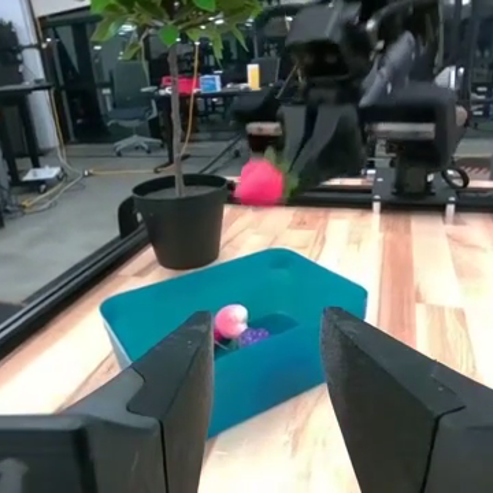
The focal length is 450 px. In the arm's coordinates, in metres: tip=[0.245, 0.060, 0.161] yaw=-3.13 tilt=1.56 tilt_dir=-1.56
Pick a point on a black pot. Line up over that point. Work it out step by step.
Black pot: pixel (181, 218)
Where the gripper would land: below the image
Error right in the image ≈ -0.067 m
Error up in the image ≈ 0.415 m
Image right, in the arm's axes = (cos(yaw), sin(yaw)) = (cos(-3.13), sin(-3.13)) = (-1.000, -0.012)
Image up, in the arm's axes = (-sin(yaw), cos(yaw)) = (0.012, -1.000)
Move = error right × image right + error up × image up = -0.067 × (-1.000, -0.012) + 0.415 × (0.012, -1.000) = (0.072, -0.414) m
Target = tip + move = (0.245, 0.060) + (0.072, -0.414) = (0.317, -0.354) m
Length of the move = √(0.072² + (-0.414)²) = 0.420 m
Lined up before the move (within 0.02 m)? 0.420 ≥ 0.02, so no
